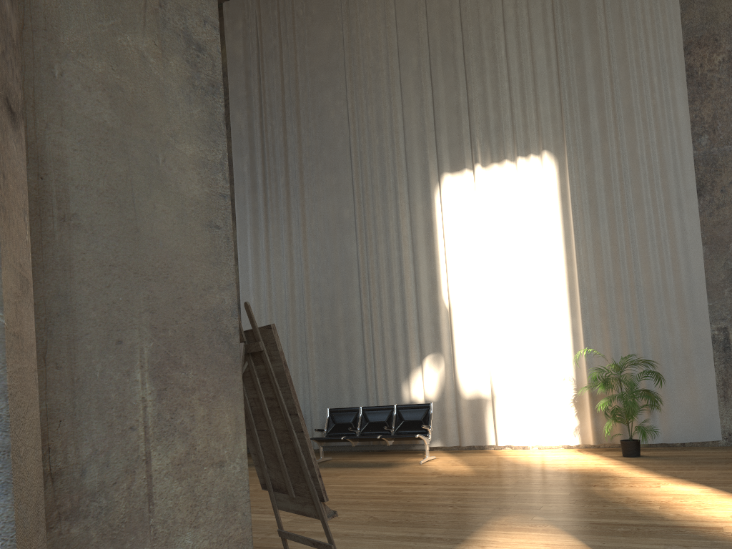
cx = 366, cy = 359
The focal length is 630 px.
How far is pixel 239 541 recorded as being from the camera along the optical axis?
2.78 m

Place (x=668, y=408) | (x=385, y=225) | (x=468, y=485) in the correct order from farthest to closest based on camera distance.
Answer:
(x=385, y=225), (x=668, y=408), (x=468, y=485)

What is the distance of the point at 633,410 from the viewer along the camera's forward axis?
7.93 metres

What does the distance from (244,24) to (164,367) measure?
11.5 metres

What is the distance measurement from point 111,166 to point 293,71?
10079mm

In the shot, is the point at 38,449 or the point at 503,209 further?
the point at 503,209

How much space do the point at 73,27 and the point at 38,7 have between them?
134 mm

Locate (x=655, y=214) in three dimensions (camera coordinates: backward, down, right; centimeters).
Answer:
(-867, -200, 400)

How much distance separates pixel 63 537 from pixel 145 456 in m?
0.42

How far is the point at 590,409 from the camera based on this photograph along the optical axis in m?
9.00

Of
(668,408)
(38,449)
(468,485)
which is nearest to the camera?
(38,449)

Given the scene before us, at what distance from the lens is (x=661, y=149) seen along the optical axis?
863cm

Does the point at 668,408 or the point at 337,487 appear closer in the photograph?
the point at 337,487

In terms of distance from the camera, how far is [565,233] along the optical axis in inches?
364

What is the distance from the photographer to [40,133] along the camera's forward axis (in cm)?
206

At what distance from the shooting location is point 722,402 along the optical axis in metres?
8.45

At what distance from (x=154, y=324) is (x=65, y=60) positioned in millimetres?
959

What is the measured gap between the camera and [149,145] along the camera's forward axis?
2491 mm

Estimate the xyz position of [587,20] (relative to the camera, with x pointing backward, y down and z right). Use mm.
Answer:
(-9069, -4895, 3194)

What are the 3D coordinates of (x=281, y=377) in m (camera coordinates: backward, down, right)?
(-3.19, 0.09, -0.43)

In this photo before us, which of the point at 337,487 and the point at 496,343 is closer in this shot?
the point at 337,487

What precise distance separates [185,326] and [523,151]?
8164 mm

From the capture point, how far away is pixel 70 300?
2.11 meters
